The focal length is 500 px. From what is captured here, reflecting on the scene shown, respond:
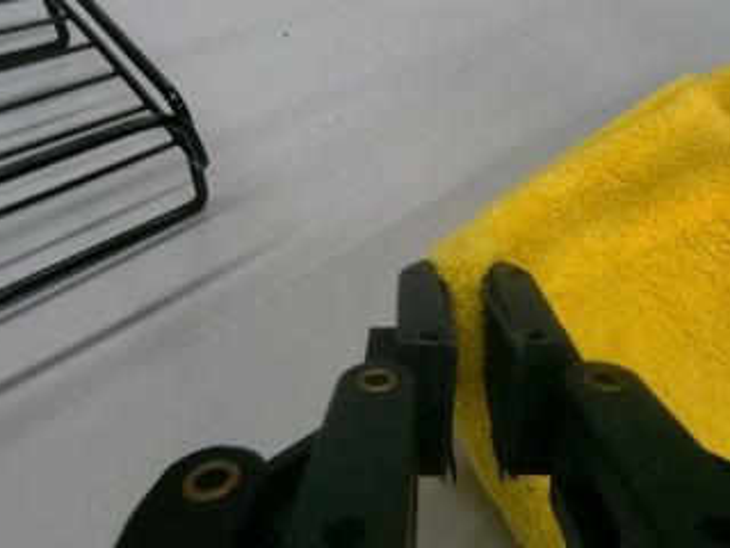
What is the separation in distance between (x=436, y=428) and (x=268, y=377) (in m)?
0.080

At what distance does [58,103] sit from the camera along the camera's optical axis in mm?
203

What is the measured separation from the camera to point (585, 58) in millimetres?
256

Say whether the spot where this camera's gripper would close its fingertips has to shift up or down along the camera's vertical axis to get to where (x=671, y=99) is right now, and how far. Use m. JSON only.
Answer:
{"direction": "up", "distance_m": 0.055}

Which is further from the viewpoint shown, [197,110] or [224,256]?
[197,110]

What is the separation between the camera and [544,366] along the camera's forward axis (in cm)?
7.1

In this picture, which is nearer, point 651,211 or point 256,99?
point 651,211

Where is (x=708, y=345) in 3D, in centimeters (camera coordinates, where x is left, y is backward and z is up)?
(-10.1, -13.6, -2.1)

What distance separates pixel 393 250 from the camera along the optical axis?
0.177 m

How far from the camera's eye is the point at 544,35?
0.264 m

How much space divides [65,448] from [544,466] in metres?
0.122

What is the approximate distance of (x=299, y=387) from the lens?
0.148m

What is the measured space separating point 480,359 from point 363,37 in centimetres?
20.3

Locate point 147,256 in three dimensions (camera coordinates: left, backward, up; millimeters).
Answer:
(70, -168, 6)

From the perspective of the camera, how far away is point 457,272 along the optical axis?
0.316 ft

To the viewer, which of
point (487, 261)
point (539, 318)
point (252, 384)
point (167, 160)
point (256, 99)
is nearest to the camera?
point (539, 318)

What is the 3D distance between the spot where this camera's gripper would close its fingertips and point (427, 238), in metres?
0.072

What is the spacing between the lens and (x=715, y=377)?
0.136 m

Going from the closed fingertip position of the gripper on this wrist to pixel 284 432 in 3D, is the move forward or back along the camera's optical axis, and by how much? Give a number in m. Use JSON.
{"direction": "forward", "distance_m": 0.028}

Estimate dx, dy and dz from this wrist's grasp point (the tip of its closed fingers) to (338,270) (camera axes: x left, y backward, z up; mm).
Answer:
(29, -58, 9)

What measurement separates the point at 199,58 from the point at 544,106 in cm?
15.9

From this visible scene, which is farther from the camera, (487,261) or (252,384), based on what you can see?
(252,384)

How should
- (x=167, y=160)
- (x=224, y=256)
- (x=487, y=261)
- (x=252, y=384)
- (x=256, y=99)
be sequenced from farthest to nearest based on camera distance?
(x=256, y=99), (x=167, y=160), (x=224, y=256), (x=252, y=384), (x=487, y=261)

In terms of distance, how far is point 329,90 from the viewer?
22.1 centimetres

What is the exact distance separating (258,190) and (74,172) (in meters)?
0.064

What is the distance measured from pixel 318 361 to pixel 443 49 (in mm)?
178

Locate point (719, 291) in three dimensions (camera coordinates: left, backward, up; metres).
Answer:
(-0.103, -0.134, -0.005)
